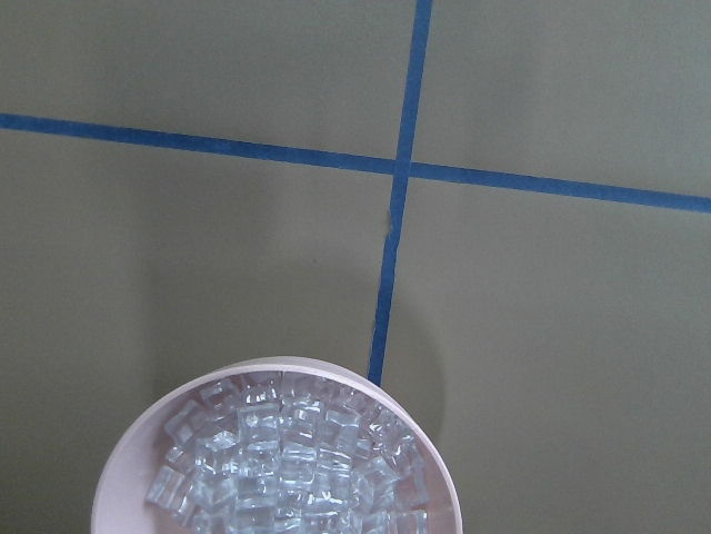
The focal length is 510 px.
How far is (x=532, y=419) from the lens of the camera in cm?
37.2

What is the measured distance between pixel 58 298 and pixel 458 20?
33.0cm

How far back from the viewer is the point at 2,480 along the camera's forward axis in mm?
376

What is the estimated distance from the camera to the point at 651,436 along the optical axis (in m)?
0.374

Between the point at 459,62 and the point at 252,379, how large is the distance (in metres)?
0.241

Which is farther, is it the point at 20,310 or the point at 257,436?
the point at 20,310

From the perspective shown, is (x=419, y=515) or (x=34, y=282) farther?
(x=34, y=282)

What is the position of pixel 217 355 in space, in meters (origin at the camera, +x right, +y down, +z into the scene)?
(-0.099, 0.064, 0.364)

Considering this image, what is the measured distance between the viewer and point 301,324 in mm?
361

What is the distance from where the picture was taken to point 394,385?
36.8 centimetres

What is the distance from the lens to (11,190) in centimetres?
34.8

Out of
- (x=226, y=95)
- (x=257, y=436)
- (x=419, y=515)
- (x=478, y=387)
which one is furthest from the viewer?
(x=478, y=387)

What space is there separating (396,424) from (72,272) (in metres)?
0.243

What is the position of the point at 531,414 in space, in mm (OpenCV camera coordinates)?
(126, 108, 372)

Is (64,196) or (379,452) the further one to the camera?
(64,196)

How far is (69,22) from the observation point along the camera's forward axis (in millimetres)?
333

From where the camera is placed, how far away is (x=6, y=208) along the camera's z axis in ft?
1.146

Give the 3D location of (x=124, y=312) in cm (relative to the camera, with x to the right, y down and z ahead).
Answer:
(-16.2, 3.3, 36.0)

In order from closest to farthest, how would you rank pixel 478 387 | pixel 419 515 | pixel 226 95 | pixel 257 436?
pixel 257 436, pixel 419 515, pixel 226 95, pixel 478 387

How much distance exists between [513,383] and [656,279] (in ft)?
0.401

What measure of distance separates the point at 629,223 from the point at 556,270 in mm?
59

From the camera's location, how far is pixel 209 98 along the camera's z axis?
34.0 centimetres

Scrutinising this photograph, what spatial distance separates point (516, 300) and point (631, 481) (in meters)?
0.164
